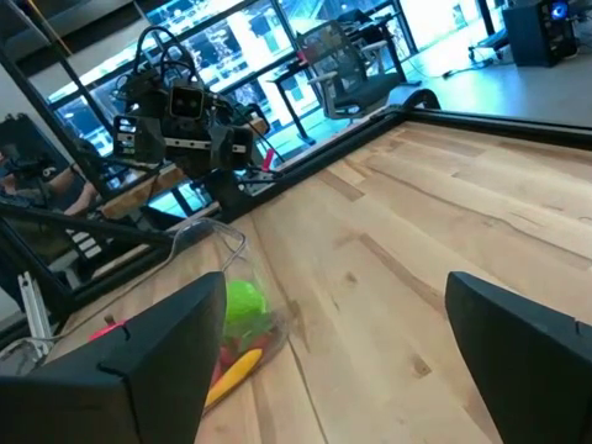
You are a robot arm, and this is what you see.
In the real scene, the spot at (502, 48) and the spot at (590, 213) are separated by 10.8 ft, point to point.
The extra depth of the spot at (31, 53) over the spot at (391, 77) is 2.3 ft.
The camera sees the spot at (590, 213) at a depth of 1.1 ft.
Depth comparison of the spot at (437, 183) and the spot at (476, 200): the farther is the spot at (437, 183).
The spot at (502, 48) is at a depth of 9.9 ft.
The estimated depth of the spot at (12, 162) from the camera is 5.2 ft.
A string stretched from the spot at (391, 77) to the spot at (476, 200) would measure 7.6 ft.
